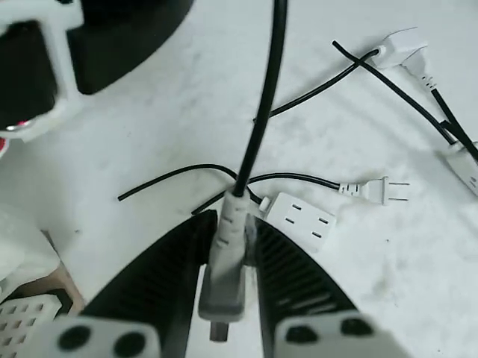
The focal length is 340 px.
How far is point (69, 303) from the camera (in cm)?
23.8
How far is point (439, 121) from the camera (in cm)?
31.5
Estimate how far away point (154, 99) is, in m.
0.317
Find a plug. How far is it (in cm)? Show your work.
Location: (377, 190)
Edge pixels: (371, 201), (377, 179)
Size in the image = √((377 - 371)² + (201 - 179)²) = 23 px
Actual size ≈ 1.9 cm
Distance = focal length · actual size / size in the image = 340 · 1.9 / 23 = 28.1 cm
